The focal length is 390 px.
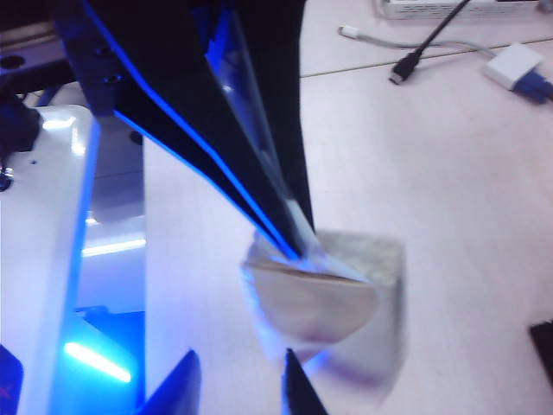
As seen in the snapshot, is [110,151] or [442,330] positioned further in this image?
[110,151]

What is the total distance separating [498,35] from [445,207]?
269 millimetres

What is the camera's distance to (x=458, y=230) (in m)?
0.376

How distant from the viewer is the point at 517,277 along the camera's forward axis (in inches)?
13.91

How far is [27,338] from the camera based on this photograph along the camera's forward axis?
1.128ft

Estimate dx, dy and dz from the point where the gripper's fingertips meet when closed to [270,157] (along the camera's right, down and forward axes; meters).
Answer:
(0.006, -0.050, 0.012)

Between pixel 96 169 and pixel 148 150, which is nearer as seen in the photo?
pixel 148 150

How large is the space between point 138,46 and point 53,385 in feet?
1.128

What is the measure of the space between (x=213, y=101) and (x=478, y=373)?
12.76 inches

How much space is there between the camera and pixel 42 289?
0.364m

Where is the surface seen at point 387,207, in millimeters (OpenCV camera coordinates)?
(106, 1, 391)

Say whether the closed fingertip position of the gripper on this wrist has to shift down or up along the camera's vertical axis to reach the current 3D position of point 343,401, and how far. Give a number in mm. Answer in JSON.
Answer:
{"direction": "down", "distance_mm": 117}

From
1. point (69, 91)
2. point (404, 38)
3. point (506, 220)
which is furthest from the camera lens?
point (69, 91)

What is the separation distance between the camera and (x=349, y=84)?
1.543 ft

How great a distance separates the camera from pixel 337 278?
0.120 meters

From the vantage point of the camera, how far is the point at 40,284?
366 mm

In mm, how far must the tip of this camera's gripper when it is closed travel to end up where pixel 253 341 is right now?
252

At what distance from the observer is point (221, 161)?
0.102m

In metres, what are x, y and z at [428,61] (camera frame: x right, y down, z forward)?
(0.179, -0.176, 0.482)

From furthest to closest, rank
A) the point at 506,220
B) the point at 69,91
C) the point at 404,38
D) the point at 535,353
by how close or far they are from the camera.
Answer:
the point at 69,91, the point at 404,38, the point at 506,220, the point at 535,353

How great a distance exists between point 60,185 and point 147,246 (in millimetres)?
126

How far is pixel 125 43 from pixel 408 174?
0.361m

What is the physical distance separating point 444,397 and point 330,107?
309 mm

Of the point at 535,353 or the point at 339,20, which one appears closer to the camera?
the point at 535,353

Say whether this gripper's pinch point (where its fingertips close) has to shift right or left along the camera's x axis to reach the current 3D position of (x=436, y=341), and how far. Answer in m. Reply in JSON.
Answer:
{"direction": "right", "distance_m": 0.139}

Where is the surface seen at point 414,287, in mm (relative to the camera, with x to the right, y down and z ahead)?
(119, 73, 353)

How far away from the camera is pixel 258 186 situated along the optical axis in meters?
0.104
